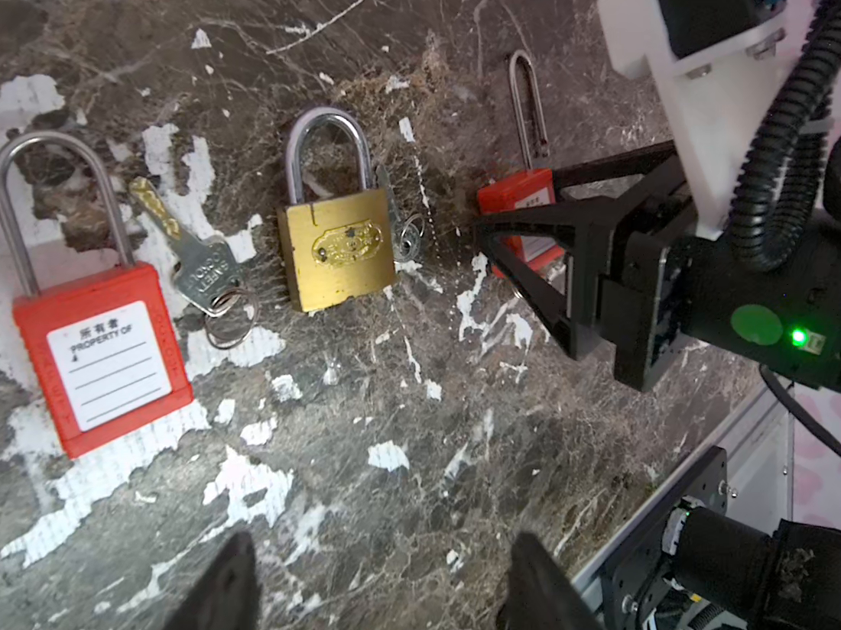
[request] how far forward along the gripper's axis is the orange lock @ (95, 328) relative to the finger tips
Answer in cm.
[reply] Still 7 centimetres.
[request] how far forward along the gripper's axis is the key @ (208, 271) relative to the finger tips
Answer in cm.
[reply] Still 11 centimetres.
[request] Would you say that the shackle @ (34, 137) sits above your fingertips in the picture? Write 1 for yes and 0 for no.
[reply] 1.
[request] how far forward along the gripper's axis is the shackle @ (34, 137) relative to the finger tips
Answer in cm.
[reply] Still 9 centimetres.
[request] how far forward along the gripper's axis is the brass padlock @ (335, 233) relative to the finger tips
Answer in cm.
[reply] Still 12 centimetres.
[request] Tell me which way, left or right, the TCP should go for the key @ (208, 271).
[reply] For the key @ (208, 271), it's left.
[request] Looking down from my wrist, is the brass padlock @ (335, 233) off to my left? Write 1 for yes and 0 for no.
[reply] 1
